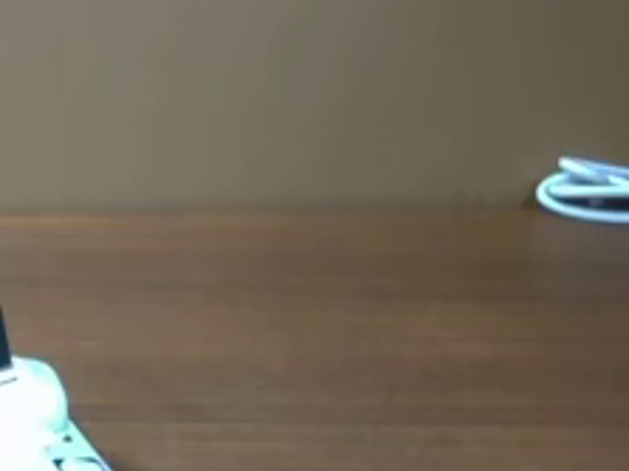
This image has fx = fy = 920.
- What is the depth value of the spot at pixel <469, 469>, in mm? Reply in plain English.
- The spot at pixel <469, 469> sits 411 millimetres from the camera.
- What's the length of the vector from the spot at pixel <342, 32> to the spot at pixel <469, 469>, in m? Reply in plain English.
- Straight-line distance, the spot at pixel <342, 32> to the spot at pixel <469, 469>: 0.314 metres.
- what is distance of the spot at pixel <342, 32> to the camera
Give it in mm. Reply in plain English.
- From the lens, the spot at pixel <342, 32> is about 613 millimetres away.
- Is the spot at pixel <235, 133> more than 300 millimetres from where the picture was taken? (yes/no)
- Yes.
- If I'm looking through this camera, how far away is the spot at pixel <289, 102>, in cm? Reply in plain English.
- From the viewpoint of this photo, the spot at pixel <289, 102> is 62.7 centimetres away.
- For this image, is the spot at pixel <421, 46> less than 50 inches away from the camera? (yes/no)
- Yes.
